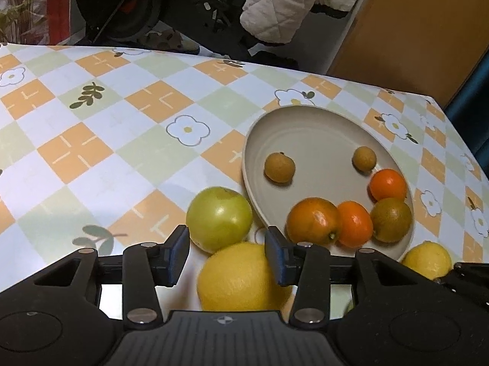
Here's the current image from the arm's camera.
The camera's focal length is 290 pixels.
> If the goal is to get the beige plate at [321, 140] nearer the photo's vertical midline, should I tap its right or left side?
right
> If the image were flipped top to bottom before planning, on which side, left or right, would the beige plate at [321, 140] appear?
right
